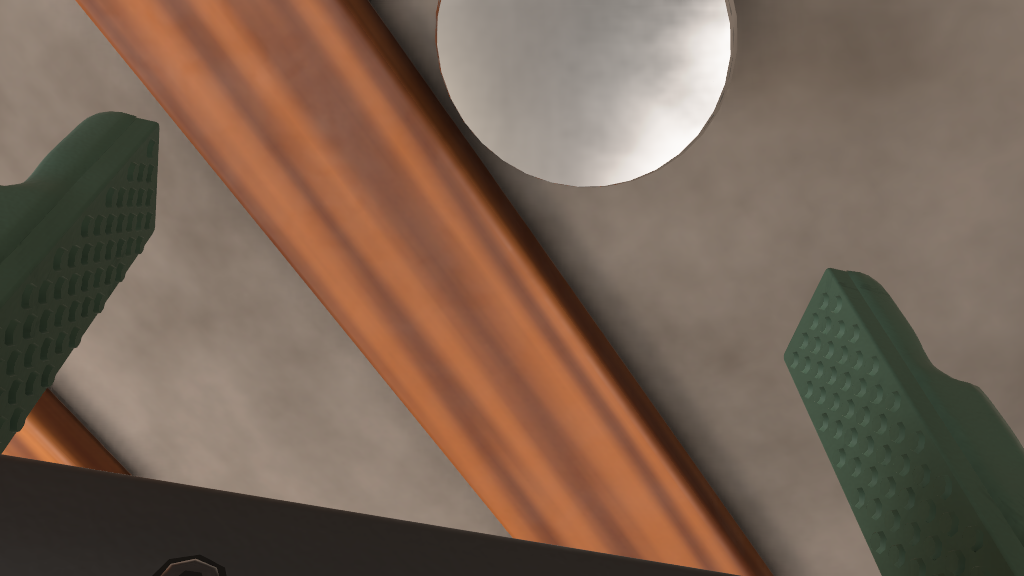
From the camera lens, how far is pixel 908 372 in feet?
0.43

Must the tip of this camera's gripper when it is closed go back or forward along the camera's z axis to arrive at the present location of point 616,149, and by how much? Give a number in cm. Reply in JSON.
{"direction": "forward", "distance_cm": 18.0}

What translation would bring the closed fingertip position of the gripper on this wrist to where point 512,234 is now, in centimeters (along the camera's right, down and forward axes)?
(0.3, -2.2, 33.4)

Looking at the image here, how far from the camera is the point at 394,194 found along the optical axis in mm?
486

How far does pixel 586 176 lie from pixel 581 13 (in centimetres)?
6.0

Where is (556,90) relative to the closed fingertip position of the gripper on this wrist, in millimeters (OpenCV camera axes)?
(19, -65, 174)

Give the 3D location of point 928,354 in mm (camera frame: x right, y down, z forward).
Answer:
(226, 36, 490)

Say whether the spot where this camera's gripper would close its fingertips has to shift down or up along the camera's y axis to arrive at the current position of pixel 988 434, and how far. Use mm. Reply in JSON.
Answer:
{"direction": "down", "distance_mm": 26}

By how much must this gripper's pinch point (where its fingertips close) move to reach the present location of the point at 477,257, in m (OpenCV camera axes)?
(-0.016, -0.010, 0.341)

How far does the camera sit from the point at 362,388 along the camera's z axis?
60.0cm

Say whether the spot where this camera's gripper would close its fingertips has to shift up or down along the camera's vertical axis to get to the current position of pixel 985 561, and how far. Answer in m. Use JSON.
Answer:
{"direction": "down", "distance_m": 0.038}

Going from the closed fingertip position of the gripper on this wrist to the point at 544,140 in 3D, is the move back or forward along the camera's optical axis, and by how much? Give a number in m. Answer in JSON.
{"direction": "forward", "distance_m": 0.185}

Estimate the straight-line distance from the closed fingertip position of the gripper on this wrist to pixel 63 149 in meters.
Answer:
0.07

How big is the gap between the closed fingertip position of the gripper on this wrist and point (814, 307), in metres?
0.06

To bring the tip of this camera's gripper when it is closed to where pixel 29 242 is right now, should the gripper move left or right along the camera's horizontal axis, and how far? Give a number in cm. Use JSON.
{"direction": "left", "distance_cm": 5.4}

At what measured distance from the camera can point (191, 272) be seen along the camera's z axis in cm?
58.6

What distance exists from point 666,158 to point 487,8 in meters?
0.08

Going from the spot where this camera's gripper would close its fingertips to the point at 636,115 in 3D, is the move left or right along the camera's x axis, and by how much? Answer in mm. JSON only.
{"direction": "right", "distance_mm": 47}

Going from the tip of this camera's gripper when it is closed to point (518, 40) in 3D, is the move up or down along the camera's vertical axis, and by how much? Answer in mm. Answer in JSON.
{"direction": "up", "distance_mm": 81}

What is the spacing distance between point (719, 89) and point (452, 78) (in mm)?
96
